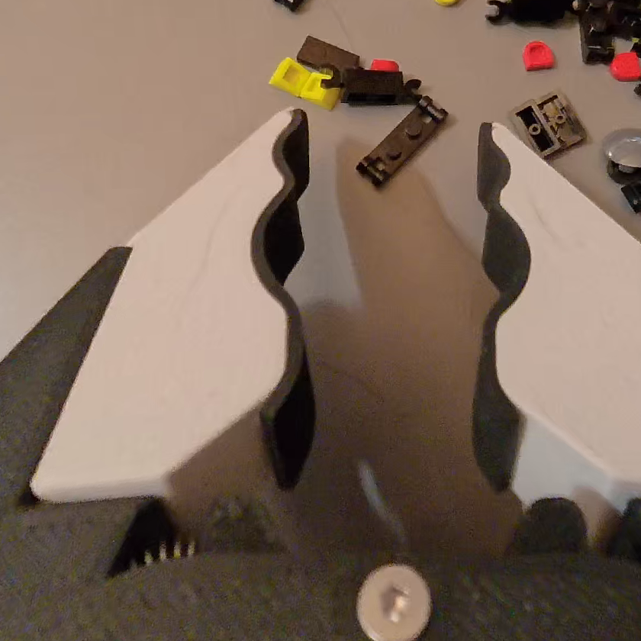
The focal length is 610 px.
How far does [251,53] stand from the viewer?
16.4 centimetres

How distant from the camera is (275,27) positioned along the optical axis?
16.5cm

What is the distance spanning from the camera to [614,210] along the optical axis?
0.154 meters

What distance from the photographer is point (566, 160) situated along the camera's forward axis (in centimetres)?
15.6

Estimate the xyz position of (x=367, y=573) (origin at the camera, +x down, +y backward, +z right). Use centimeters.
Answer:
(2.0, -5.8, 0.5)

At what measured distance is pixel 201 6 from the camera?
0.546 feet

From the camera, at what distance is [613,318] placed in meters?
0.080

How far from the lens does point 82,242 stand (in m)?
0.163

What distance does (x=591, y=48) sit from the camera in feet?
0.502

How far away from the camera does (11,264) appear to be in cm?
16.4

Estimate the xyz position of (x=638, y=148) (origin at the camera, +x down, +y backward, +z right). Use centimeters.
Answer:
(-4.6, -14.9, 8.6)
